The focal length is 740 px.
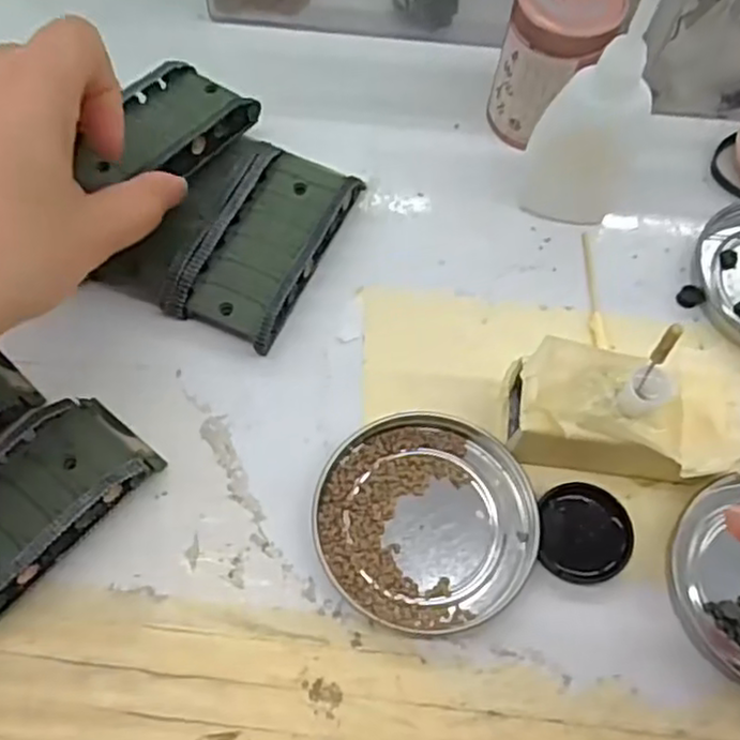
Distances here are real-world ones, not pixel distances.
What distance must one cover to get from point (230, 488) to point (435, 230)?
14.5cm

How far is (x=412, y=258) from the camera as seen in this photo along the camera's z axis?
12.79 inches

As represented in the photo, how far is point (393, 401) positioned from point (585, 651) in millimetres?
114

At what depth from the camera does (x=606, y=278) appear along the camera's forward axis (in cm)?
32.3

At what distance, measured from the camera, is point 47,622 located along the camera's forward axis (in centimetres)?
24.4

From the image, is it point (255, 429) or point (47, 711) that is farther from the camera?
point (255, 429)

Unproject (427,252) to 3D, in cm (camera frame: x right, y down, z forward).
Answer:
(2.5, -5.1, 32.7)

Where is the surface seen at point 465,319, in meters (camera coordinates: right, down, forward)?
(0.040, -0.021, 0.313)

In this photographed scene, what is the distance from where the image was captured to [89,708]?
230 mm

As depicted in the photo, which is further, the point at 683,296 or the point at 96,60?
the point at 683,296

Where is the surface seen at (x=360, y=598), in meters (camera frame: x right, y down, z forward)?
(-0.003, 0.080, 0.256)

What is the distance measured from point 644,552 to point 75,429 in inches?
8.45

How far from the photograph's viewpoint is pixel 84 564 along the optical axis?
25.7cm

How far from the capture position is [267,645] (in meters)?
0.250

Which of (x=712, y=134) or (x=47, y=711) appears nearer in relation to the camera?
(x=47, y=711)

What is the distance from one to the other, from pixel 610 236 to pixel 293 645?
0.220m

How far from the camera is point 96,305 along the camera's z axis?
305 millimetres

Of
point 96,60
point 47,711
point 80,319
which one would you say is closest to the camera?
point 47,711

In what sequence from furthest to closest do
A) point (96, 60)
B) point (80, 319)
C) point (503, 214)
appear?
point (503, 214) → point (80, 319) → point (96, 60)

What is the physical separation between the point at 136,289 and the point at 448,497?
0.153 metres

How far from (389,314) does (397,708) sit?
0.153 meters

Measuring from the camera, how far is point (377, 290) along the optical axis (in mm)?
317

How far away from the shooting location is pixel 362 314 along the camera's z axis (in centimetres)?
31.1
